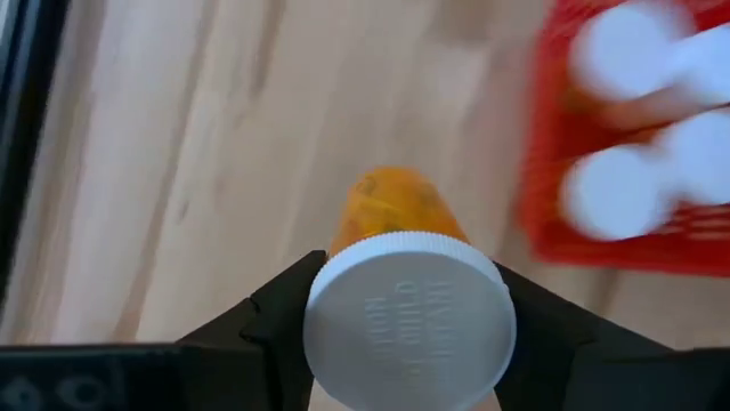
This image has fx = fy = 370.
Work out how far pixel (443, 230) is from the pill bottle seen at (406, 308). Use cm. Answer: approx. 2.9 cm
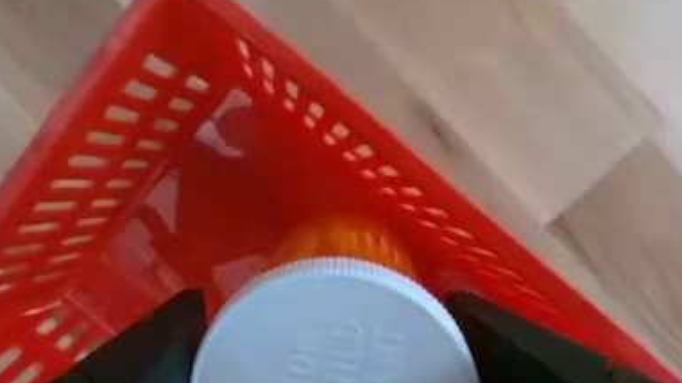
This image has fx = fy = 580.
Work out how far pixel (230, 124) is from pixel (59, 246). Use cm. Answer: approx. 5.9 cm
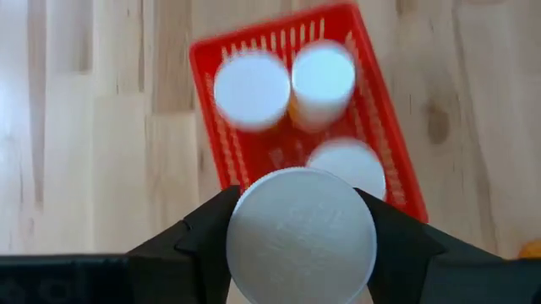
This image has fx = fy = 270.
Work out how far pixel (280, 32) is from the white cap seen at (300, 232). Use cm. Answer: approx. 14.7 cm
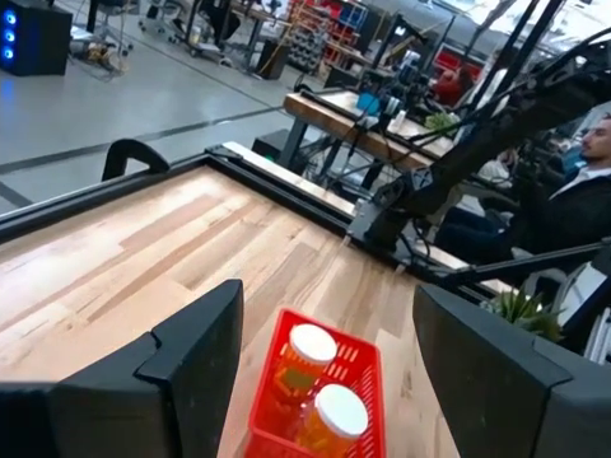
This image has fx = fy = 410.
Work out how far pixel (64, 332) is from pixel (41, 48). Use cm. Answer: approx. 353.5 cm
